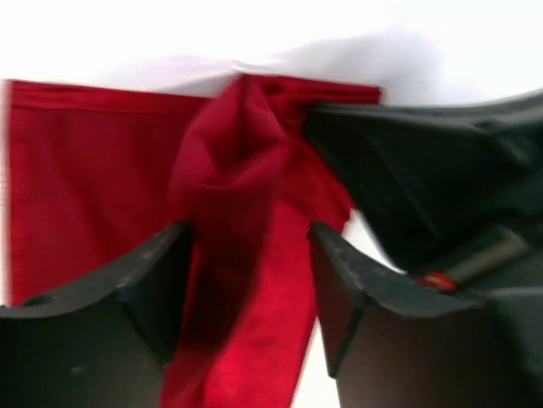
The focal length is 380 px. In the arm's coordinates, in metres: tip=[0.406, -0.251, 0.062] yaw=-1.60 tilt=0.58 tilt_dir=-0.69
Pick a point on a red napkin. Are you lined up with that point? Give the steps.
Red napkin: pixel (109, 165)
Where the gripper would land: (246, 221)
Error right in the picture ≈ -0.047 m
Error up in the picture ≈ 0.016 m
Picture right, in the arm's axes = (cos(yaw), sin(yaw)) = (cos(-1.60), sin(-1.60)) = (-0.029, -1.000)
Picture up, in the arm's axes = (-sin(yaw), cos(yaw)) = (1.000, -0.029)
Move = error right × picture right + error up × picture up = -0.047 × (-0.029, -1.000) + 0.016 × (1.000, -0.029) = (0.017, 0.047) m
Goal = tip + move = (0.406, -0.251) + (0.017, 0.047) = (0.423, -0.204) m
Distance to move = √(0.017² + 0.047²) = 0.050 m
Lined up (within 0.02 m)? 0.050 ≥ 0.02, so no
